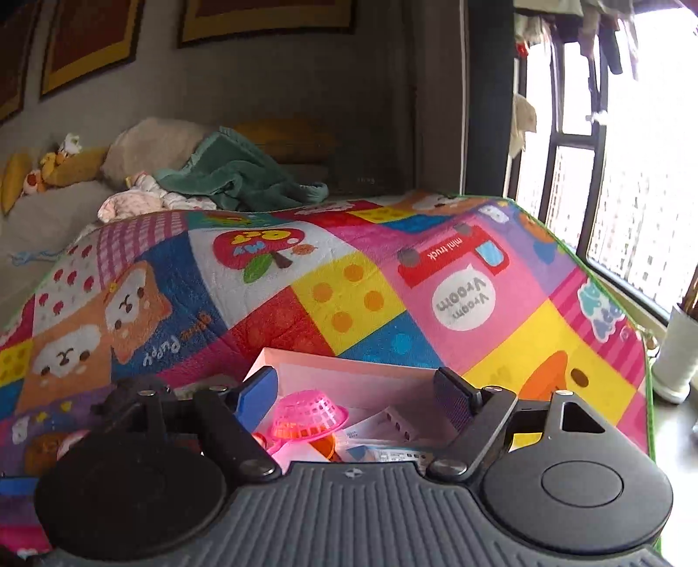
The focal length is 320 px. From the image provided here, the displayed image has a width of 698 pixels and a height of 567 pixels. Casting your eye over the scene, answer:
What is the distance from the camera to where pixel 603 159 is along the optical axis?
1767mm

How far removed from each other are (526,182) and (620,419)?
3311mm

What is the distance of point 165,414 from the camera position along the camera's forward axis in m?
0.080

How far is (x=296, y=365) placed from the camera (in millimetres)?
326

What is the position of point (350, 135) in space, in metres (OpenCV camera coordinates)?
(-0.009, -0.494, 0.926)

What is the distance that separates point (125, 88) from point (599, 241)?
10.179ft

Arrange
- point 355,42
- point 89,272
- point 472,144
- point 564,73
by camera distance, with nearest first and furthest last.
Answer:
point 89,272, point 472,144, point 355,42, point 564,73

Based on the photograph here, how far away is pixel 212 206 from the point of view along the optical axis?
0.785 metres

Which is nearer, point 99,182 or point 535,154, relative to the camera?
point 99,182

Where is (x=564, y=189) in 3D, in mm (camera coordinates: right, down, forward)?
(1899, -946, 2372)

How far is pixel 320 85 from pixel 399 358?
1.005 metres

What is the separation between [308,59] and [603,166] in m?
2.238

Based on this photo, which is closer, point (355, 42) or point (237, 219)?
point (237, 219)

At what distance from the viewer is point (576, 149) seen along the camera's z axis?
211.9 centimetres

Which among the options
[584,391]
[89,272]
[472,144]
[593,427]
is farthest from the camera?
[472,144]

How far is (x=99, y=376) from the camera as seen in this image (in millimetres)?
338

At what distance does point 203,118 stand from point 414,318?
108.7cm

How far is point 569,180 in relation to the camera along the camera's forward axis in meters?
2.282

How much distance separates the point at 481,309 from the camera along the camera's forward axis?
1.247 feet

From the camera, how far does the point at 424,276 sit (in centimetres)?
38.7

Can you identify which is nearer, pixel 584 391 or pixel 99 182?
pixel 584 391

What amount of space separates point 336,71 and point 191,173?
60.9 centimetres

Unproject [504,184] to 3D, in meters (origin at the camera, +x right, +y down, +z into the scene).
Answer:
(0.466, -0.343, 0.892)
